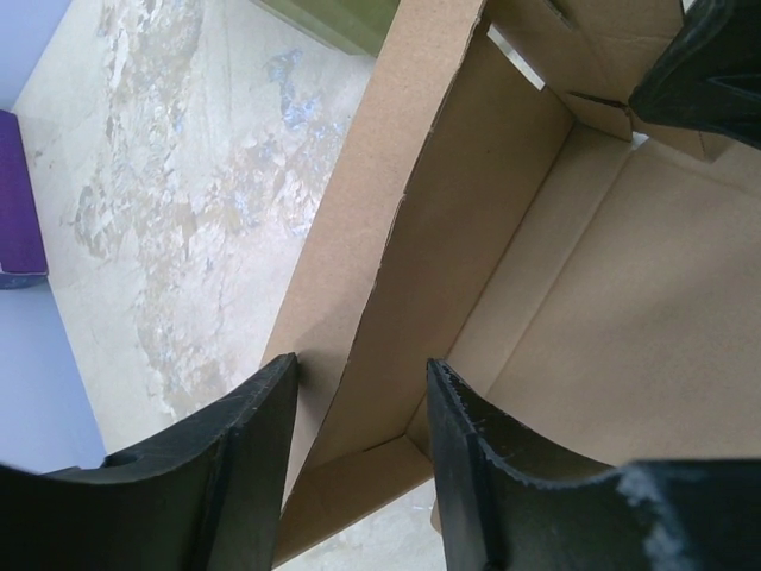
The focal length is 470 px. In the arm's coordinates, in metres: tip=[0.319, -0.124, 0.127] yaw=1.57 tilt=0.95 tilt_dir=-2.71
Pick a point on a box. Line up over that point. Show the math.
Box: pixel (497, 234)
Spot straight below the gripper: (362, 365)
Gap right in the image ≈ 0.014 m
Gap up in the image ≈ 0.051 m
Image right, in the arm's axes = (cos(yaw), sin(yaw)) = (cos(1.57), sin(1.57)) = (0.001, 1.000)
Image up, in the arm's axes = (-sin(yaw), cos(yaw)) = (-1.000, 0.001)
Move = gap right × image right + gap up × image up = 0.014 × (0.001, 1.000) + 0.051 × (-1.000, 0.001) = (-0.051, 0.014) m
Goal = tip + move = (0.319, -0.124) + (-0.051, 0.014) = (0.268, -0.110) m
Distance to move = √((-0.051)² + 0.014²) = 0.053 m
Lined up before moving (within 0.02 m)? 0.053 ≥ 0.02, so no
